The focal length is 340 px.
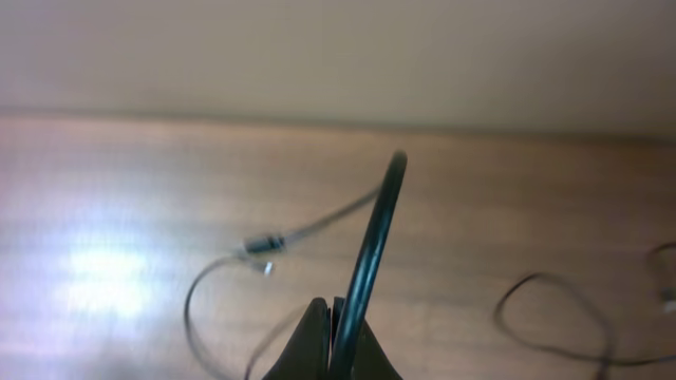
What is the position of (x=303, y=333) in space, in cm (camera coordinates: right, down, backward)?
(-0.6, 3.0, -7.1)

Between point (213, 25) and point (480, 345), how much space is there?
550mm

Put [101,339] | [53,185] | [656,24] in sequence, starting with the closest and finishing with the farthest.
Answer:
[656,24] → [101,339] → [53,185]

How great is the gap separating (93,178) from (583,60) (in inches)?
29.68

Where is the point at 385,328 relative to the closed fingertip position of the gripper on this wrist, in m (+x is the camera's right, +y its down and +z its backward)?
(0.070, 0.159, -0.379)

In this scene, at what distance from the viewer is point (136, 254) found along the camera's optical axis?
511 mm

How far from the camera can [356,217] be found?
21.17 inches

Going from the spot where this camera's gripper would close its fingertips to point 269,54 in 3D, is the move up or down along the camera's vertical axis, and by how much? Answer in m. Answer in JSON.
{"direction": "up", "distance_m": 0.221}

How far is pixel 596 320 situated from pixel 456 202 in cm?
25.0

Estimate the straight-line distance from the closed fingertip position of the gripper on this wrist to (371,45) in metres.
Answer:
0.42

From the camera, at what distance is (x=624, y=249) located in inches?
20.59

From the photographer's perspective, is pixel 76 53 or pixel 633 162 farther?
pixel 633 162

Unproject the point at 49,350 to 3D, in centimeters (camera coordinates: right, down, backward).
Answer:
(-38.5, 21.8, -45.8)

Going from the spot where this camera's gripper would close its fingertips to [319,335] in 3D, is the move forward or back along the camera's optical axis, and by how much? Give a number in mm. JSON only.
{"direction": "back", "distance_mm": 24}

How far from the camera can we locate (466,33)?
42.2 centimetres

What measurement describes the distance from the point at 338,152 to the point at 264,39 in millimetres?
215

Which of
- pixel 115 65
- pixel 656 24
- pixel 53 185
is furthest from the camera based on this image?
pixel 53 185

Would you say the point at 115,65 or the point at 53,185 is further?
the point at 53,185

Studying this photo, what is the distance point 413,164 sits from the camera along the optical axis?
0.58 metres

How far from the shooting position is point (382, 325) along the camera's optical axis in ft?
1.56

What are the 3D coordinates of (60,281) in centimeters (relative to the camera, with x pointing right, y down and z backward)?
(-40.0, 13.4, -49.5)

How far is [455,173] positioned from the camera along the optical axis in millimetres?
570

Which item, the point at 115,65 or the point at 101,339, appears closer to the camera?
the point at 101,339

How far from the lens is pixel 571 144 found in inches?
23.50

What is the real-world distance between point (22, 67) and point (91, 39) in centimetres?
15.6

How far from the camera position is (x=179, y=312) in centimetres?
47.9

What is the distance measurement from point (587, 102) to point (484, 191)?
0.21m
